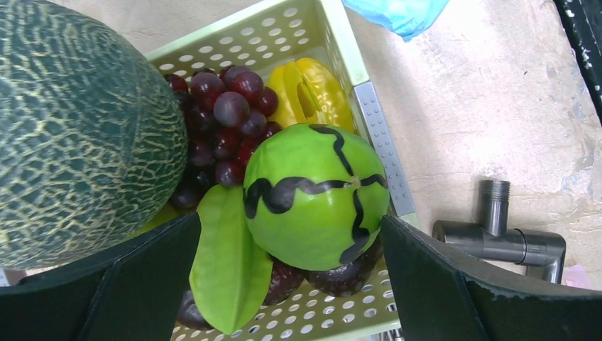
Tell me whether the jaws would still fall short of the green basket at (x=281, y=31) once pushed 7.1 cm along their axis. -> yes
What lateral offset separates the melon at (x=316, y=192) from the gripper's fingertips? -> My estimate is 0.013 m right.
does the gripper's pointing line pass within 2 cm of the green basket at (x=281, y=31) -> no
